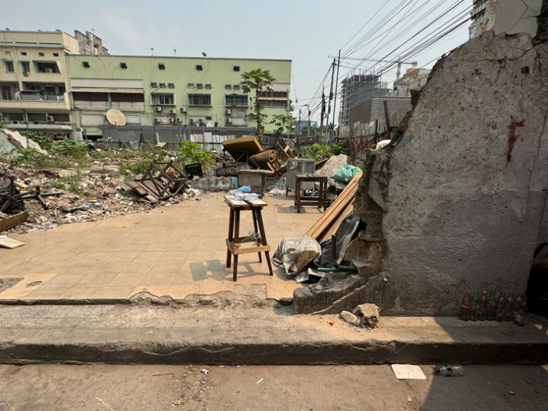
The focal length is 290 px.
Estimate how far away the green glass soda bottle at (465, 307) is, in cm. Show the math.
Endpoints: (468, 292), (462, 320)
True size ≈ 27.7 cm
Apparent size = √((468 − 462)² + (320 − 292)²) = 29 px
Depth = focal length × true size / apparent size = 290 × 27.7 / 29 = 277.0 cm
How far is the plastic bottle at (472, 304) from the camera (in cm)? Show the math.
Endpoints: (471, 292), (471, 320)
True size ≈ 26.9 cm
Apparent size = 320 − 292 = 28 px
Depth = focal length × true size / apparent size = 290 × 26.9 / 28 = 278.6 cm
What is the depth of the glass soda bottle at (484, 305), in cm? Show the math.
Endpoints: (484, 290), (483, 320)
True size ≈ 29.1 cm
Apparent size = √((484 − 483)² + (320 − 290)²) = 30 px
Depth = focal length × true size / apparent size = 290 × 29.1 / 30 = 281.3 cm
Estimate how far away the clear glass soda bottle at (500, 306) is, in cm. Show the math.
Endpoints: (502, 295), (500, 321)
True size ≈ 24.8 cm
Apparent size = √((502 − 500)² + (321 − 295)²) = 26 px
Depth = focal length × true size / apparent size = 290 × 24.8 / 26 = 276.6 cm
